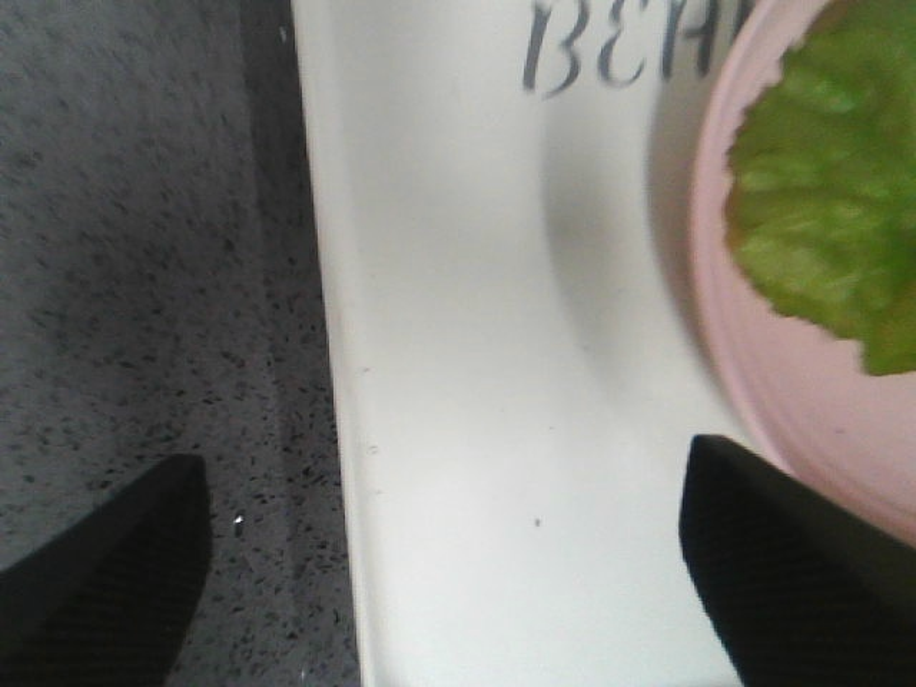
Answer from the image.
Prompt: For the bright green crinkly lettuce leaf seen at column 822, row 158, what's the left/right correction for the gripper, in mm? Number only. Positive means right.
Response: +103

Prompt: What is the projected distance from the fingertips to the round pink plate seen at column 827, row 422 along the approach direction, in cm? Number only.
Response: 6.7

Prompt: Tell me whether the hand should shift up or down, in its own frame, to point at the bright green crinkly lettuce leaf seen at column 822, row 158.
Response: up

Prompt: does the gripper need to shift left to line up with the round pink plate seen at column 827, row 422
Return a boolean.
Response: false

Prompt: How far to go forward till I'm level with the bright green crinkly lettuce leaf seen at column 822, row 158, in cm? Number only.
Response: 9.0

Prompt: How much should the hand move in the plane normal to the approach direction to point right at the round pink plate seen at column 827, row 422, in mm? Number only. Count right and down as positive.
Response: +107, +28

